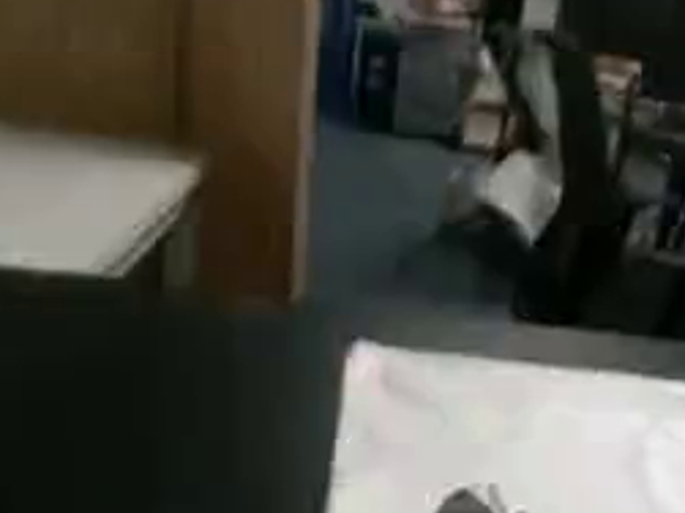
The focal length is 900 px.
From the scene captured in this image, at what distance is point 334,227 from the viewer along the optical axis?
4212mm

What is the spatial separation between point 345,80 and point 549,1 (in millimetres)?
3587

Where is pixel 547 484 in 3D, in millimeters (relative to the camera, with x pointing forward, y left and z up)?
(457, -108, -120)

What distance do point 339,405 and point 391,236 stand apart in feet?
12.000

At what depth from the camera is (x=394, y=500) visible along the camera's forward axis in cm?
43.6

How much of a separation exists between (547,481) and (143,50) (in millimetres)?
1153

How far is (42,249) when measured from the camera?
0.788m

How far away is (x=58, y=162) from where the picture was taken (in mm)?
1106

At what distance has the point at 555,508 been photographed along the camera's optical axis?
0.434 m

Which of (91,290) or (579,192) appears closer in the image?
(91,290)

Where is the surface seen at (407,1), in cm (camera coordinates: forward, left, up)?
(653.5, -49.0, 179.7)

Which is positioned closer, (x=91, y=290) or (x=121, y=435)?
(x=121, y=435)

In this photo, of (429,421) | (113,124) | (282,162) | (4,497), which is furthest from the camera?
(113,124)

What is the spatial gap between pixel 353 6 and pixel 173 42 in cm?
540.7

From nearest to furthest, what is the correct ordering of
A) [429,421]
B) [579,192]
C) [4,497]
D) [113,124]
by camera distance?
[4,497]
[429,421]
[113,124]
[579,192]

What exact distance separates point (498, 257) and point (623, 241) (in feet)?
7.464

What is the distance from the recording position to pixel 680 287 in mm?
1602

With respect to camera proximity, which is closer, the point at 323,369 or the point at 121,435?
the point at 121,435

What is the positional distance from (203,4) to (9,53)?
311mm

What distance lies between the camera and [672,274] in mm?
1625

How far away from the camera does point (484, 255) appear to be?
3971 millimetres

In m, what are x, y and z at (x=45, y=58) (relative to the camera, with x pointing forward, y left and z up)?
(1.447, 0.438, 0.293)

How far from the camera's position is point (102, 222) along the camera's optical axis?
2.910ft
